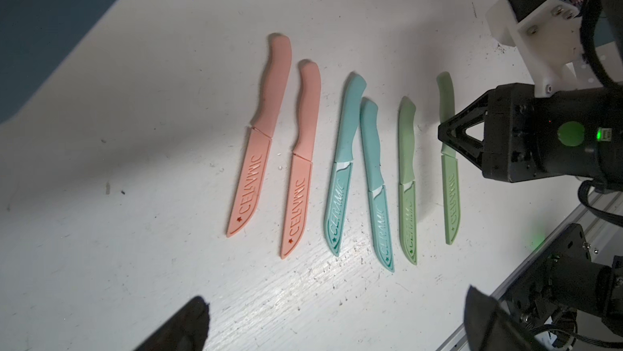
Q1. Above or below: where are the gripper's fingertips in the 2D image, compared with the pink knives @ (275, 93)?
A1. Below.

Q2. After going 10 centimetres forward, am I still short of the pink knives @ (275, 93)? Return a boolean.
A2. True

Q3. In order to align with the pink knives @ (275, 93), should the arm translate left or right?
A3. Left.

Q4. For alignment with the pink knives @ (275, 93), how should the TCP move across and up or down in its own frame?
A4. 5.7 centimetres to the left / 2.3 centimetres up.

